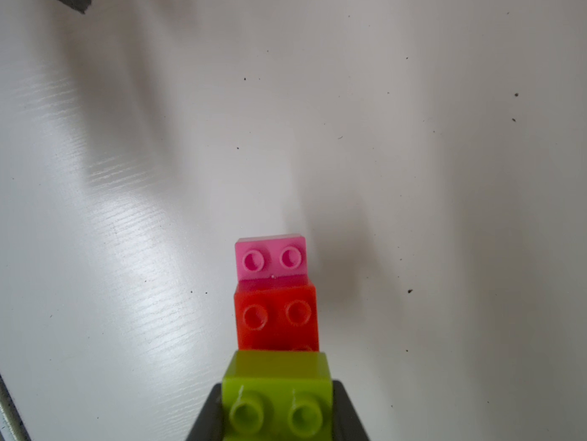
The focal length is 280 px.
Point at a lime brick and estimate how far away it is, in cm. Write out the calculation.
Position in the image: (276, 385)
Edge pixels: (224, 422), (331, 423)
Span in pixels = √((331 − 224)² + (423 − 422)²) = 107 px
Actual span ≈ 3.0 cm
Distance from the camera = focal length × actual span ÷ span in pixels = 280 × 3.0 ÷ 107 = 7.9 cm
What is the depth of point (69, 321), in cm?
21.9
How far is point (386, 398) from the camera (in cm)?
24.1
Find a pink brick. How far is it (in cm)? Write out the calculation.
Position in the image: (273, 255)
Edge pixels: (236, 259), (306, 254)
Span in pixels = √((306 − 236)² + (259 − 254)²) = 70 px
Actual span ≈ 2.8 cm
Distance from the camera = focal length × actual span ÷ span in pixels = 280 × 2.8 ÷ 70 = 11.2 cm
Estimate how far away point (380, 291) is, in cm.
23.1
